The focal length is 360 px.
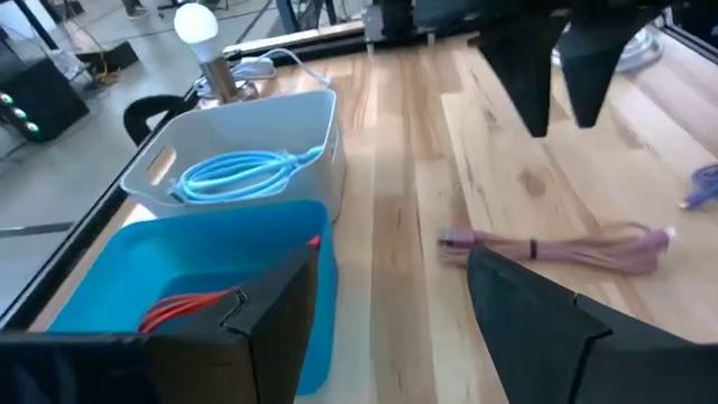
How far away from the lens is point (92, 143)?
2962mm

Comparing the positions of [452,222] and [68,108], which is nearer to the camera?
[452,222]

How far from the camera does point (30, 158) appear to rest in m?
2.965

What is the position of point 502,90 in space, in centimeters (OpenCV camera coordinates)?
(19.2, -15.7, 49.5)

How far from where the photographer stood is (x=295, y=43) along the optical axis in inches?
29.72

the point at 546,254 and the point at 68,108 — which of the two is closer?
the point at 546,254

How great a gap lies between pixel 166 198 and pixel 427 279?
0.276m

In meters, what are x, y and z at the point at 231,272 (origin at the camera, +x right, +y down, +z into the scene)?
(-0.122, 0.063, 0.340)

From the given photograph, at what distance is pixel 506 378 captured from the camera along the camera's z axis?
3.32 inches

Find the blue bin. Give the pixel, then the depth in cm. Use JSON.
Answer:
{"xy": [135, 268], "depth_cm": 31.6}

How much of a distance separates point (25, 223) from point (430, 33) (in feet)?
9.098

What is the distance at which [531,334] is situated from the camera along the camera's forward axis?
0.074 metres

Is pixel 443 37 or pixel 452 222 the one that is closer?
pixel 452 222

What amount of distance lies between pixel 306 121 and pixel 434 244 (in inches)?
8.21

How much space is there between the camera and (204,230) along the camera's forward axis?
31.4 cm

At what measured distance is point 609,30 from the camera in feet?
0.798

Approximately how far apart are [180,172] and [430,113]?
0.321 meters

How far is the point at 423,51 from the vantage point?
0.644m

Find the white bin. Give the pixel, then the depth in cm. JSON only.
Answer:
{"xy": [314, 125], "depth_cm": 42.4}
